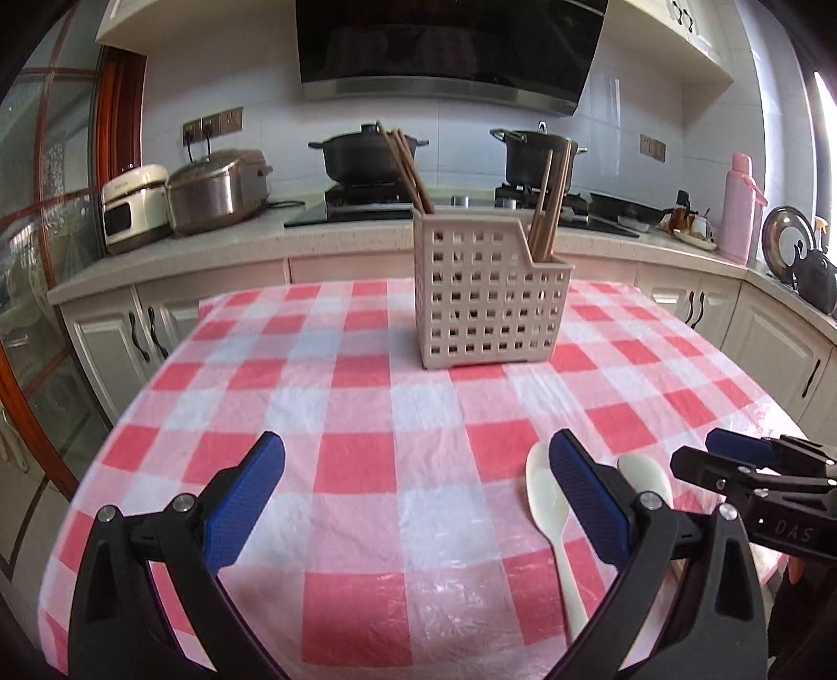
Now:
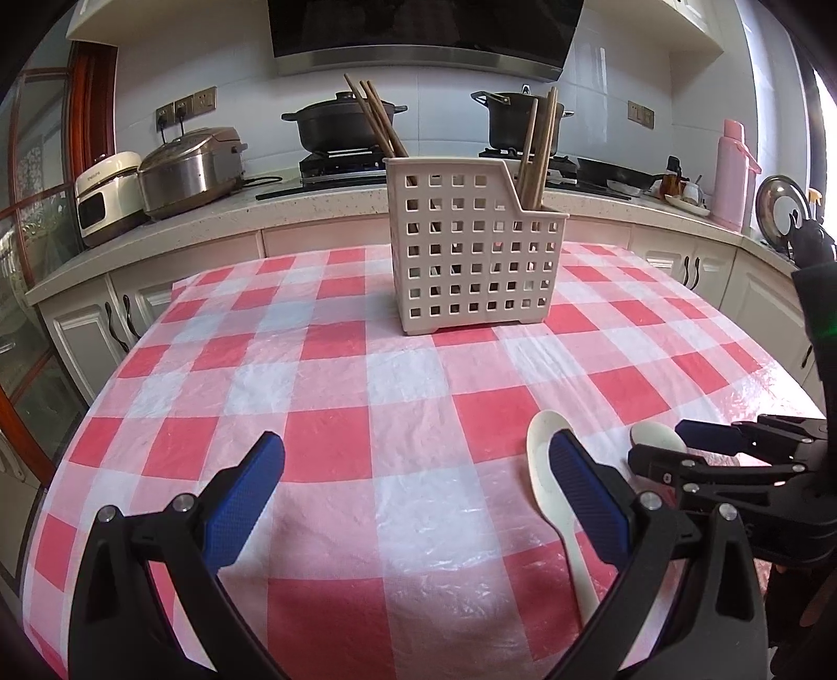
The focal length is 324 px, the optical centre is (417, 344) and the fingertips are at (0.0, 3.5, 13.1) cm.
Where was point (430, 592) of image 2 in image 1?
[442, 585]
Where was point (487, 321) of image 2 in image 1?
[498, 360]
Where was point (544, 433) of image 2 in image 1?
[541, 459]
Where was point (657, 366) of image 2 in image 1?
[648, 402]
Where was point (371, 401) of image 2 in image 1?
[395, 428]
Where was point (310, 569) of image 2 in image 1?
[338, 568]
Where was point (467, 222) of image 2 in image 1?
[485, 273]
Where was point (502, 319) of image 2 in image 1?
[512, 359]
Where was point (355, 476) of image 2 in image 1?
[382, 490]
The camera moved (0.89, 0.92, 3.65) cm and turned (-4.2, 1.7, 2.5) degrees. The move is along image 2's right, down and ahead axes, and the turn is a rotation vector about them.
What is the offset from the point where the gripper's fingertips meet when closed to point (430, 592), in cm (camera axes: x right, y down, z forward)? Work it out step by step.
Same point in image 1: (442, 585)
Lens distortion: too large to triangulate
Estimated depth ≈ 11.2 cm
Right of the camera ≈ 0.6 cm
Down from the camera ≈ 11.0 cm
From the fingertips = (right, down, depth) − fingertips = (0.6, 11.0, 11.2) − (0.0, 3.5, 13.1) = (0.6, 7.5, -1.9) cm
If I closed now, would that point be between the fingertips? no
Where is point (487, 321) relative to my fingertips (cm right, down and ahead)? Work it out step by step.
Same point in image 1: (498, 360)
Lens distortion: too large to triangulate
Estimated depth ≈ 28.5 cm
Right of the camera ≈ 6.3 cm
Down from the camera ≈ -2.1 cm
From the fingertips = (right, down, depth) − fingertips = (6.3, -2.1, 28.5) − (0.0, 3.5, 13.1) = (6.3, -5.6, 15.4) cm
If I closed now, would that point be between the fingertips? no
